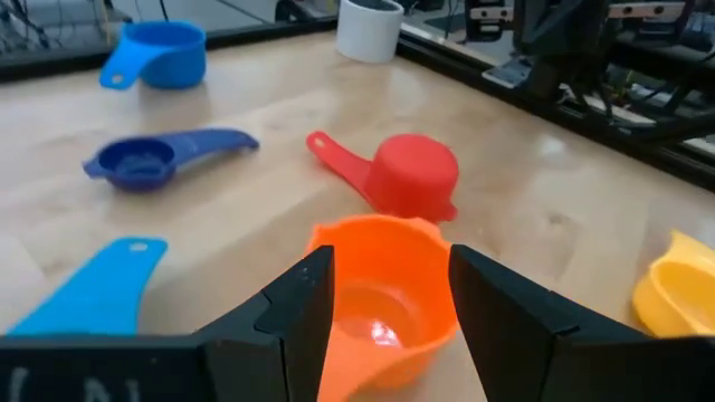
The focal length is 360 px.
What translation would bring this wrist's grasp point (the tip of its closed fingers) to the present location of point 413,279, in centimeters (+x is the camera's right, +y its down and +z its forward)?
(2.3, 2.8, 11.5)

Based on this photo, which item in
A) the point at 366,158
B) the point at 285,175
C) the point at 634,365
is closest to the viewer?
the point at 634,365

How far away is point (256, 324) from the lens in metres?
0.062

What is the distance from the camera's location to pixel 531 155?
1.358 ft

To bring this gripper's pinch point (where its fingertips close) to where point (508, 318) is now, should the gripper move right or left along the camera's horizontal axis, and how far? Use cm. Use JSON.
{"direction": "right", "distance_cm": 2.0}

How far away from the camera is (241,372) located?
4.5cm

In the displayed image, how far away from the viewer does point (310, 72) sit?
49.2 cm

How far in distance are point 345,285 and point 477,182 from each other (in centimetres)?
19.0

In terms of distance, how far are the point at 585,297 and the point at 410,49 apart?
18.19 inches

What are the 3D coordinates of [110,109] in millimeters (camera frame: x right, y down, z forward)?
(-241, -91, 345)

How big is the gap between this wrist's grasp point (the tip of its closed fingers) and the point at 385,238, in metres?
0.110

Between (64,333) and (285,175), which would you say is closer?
(64,333)

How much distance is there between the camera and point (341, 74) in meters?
0.504

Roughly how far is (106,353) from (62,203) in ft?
0.920

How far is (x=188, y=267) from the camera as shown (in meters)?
0.227

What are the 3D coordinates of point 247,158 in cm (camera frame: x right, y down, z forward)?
(-10.1, -4.2, 32.3)

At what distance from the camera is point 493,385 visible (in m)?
0.081

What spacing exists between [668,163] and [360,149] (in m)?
0.380

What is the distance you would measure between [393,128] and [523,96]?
0.224 m

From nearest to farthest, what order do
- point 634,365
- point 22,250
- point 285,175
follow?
point 634,365, point 22,250, point 285,175

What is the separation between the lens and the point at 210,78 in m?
0.429

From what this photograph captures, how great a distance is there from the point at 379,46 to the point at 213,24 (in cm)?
313.2

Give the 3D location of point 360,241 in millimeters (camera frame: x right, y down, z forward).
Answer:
(0, 22, 218)

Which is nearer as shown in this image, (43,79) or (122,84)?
(122,84)

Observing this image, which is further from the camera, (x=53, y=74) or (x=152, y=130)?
(x=53, y=74)

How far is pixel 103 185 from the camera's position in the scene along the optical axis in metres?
0.268

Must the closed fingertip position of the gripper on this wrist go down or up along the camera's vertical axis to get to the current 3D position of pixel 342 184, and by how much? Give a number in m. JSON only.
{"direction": "up", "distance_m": 0.036}
